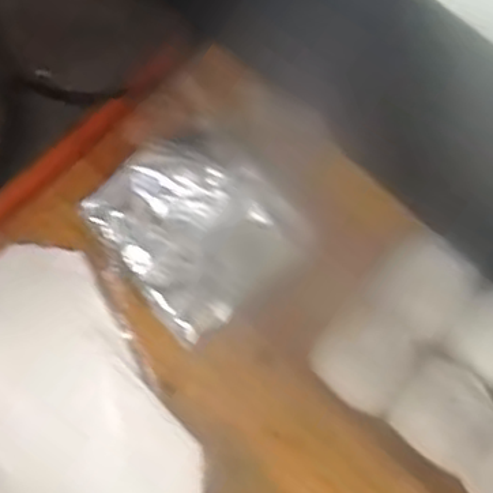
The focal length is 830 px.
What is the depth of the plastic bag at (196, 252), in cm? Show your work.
Endpoints: (132, 153), (256, 296)
Real size ≈ 17.3 cm
Apparent size = √((256 - 132)² + (296 - 153)²) = 189 px
Distance from the camera = focal length · real size / apparent size = 830 · 17.3 / 189 = 76.0 cm
